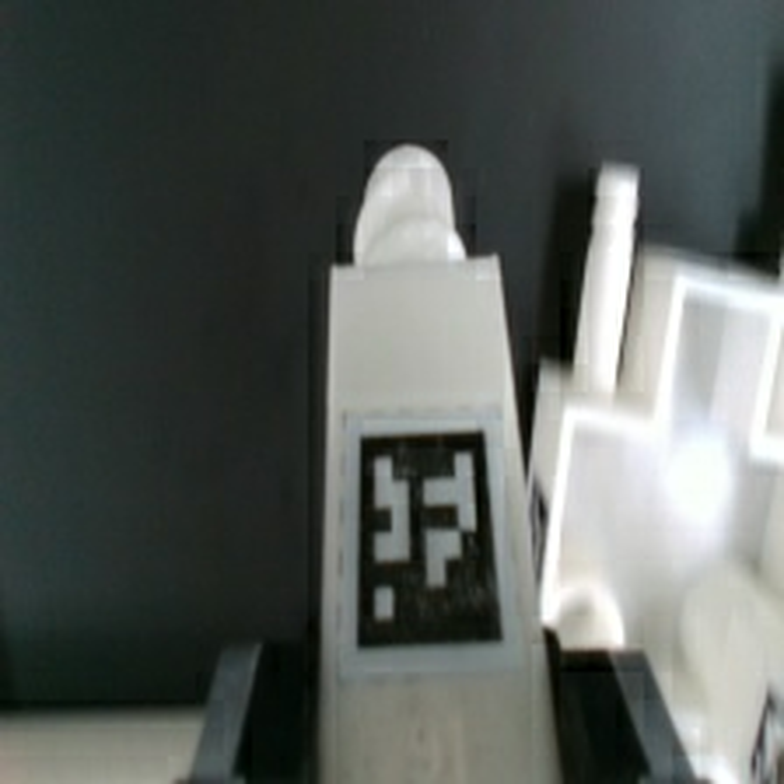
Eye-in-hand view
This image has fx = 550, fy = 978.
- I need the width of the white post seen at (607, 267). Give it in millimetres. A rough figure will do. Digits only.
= 16
